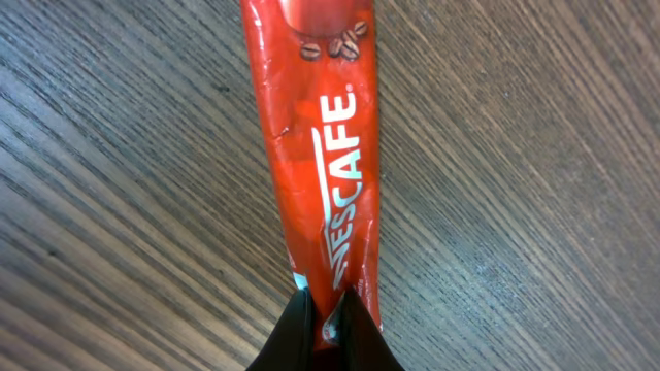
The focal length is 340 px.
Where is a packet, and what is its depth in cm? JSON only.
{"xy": [310, 39], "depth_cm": 7.2}
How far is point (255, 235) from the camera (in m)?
0.093
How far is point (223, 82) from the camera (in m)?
0.083
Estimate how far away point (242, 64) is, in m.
0.082
